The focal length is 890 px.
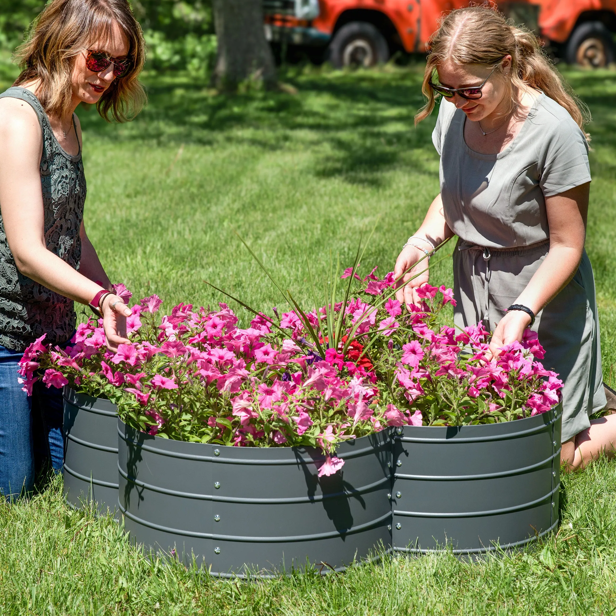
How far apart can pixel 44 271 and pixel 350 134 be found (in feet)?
23.0

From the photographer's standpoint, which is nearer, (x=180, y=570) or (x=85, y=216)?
(x=180, y=570)

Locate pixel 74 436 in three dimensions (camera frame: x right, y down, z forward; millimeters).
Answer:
(-711, 390, 2701)

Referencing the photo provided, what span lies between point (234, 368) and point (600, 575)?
117cm

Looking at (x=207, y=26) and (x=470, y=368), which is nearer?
(x=470, y=368)

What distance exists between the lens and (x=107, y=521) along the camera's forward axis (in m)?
2.67

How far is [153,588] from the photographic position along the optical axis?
7.75 ft

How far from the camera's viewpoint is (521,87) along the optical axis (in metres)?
2.96

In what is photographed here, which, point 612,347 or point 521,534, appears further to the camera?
point 612,347

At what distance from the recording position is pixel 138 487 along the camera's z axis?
2442 mm

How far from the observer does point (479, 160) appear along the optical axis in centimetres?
300

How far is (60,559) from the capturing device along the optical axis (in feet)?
8.18

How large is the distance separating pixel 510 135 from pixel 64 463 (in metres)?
1.78

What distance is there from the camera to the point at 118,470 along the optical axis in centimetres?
263

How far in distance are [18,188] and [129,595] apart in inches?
46.7

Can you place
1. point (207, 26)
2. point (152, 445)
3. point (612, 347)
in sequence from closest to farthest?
point (152, 445)
point (612, 347)
point (207, 26)

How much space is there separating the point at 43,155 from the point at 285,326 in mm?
916

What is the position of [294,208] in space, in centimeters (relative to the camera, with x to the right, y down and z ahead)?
(-10, -72, 645)

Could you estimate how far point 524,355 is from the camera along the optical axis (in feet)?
8.47

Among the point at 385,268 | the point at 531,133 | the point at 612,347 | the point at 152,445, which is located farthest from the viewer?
the point at 385,268

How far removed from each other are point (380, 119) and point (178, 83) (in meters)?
4.91

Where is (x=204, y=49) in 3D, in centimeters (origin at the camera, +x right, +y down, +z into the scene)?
(-204, -505, 1747)

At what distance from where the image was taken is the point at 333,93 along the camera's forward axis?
38.5 feet
